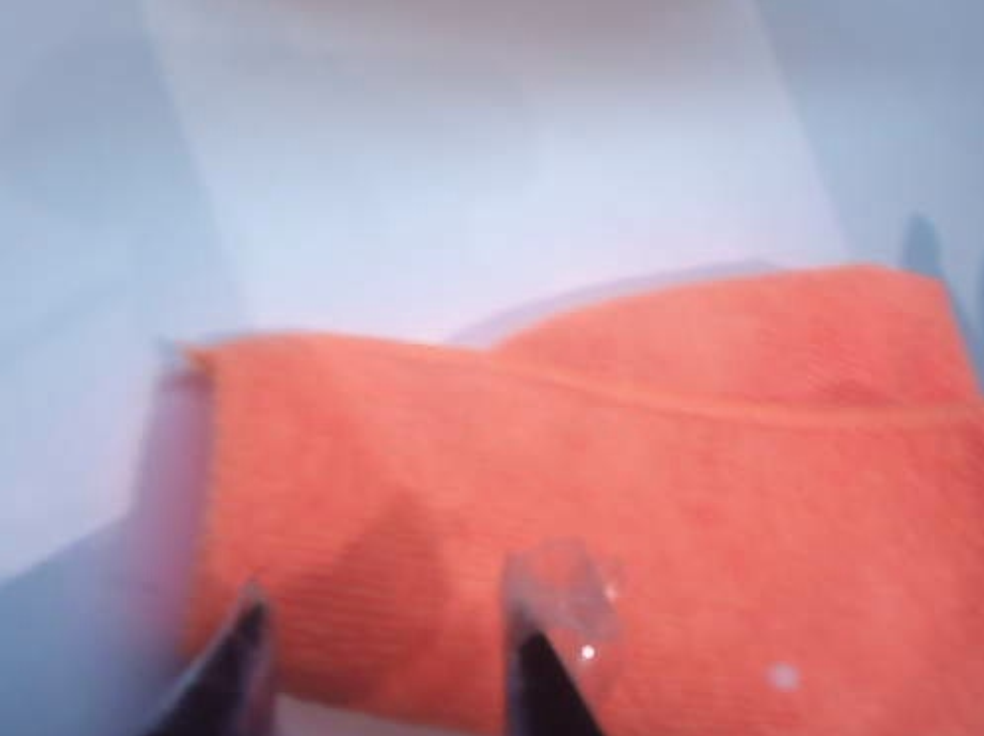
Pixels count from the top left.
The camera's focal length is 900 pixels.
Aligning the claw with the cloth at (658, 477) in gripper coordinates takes 1.6in to the right and 1.2in down.
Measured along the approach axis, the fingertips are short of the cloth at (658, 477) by 2.4in.
